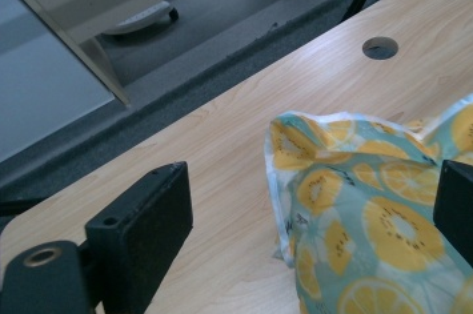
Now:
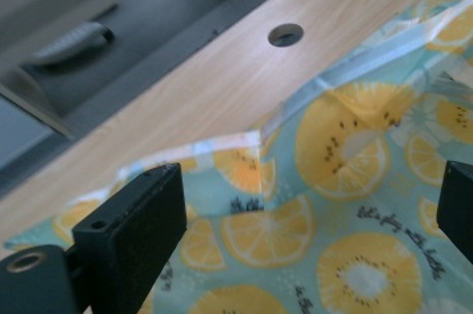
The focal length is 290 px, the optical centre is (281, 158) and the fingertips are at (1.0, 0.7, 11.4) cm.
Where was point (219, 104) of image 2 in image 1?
[313, 104]
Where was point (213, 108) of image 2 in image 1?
[308, 107]
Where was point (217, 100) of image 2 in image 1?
[312, 100]
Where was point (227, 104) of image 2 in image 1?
[321, 105]
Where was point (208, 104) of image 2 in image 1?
[302, 102]
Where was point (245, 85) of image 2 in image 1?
[340, 90]
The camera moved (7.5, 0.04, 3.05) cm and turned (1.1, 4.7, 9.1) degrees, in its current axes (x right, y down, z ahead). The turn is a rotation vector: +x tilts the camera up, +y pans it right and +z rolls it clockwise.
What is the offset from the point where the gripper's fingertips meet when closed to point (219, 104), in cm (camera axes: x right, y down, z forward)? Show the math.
Match in image 1: (313, 104)
Lens distortion: small
With the camera's turn undone = (313, 104) rotated by (-1.1, -4.7, -9.1) degrees = (281, 107)
Shift in x = 281 − 219 = 62 px
Pixels from centre = 281 − 281 = 0 px
Depth = (focal length × move right − pixels from centre × move ahead) ÷ shift = (290 × 7.5 − 0 × 3.05) ÷ 62 = (2175 − 0) ÷ 62 = 2175 ÷ 62 = 35.1 cm
Right of the camera = (x − centre x) × depth ÷ focal length = (219 − 281) × 35.1 ÷ 290 = -7.5 cm
Down from the camera = (y − centre y) × depth ÷ focal length = (104 − 158) × 35.1 ÷ 290 = -6.5 cm
From the fingertips = (right, down, depth) − fingertips = (-7.5, -6.5, 35.1) − (1.0, 0.7, 11.4) = (-8.5, -7.2, 23.7) cm
Between the fingers? no
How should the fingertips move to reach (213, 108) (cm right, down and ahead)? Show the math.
Match in image 1: (308, 107)
Lens distortion: small
With the camera's turn undone = (308, 107) rotated by (-1.1, -4.7, -9.1) degrees = (276, 111)
Shift in x = 276 − 213 = 63 px
Pixels from centre = 276 − 281 = -5 px
Depth = (focal length × move right − pixels from centre × move ahead) ÷ shift = (290 × 7.5 − (-5) × 3.05) ÷ 63 = (2175 − (-15.25)) ÷ 63 = 2190.25 ÷ 63 = 34.8 cm
Right of the camera = (x − centre x) × depth ÷ focal length = (213 − 281) × 34.8 ÷ 290 = -8.2 cm
Down from the camera = (y − centre y) × depth ÷ focal length = (108 − 158) × 34.8 ÷ 290 = -6.0 cm
From the fingertips = (right, down, depth) − fingertips = (-8.2, -6.0, 34.8) − (1.0, 0.7, 11.4) = (-9.2, -6.7, 23.4) cm
Between the fingers? no
